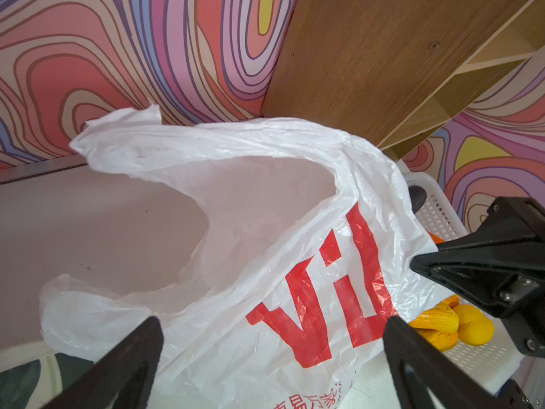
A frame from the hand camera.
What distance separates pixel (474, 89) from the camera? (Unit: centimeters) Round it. 47
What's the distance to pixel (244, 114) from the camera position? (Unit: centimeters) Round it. 56
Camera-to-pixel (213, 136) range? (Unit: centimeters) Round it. 14
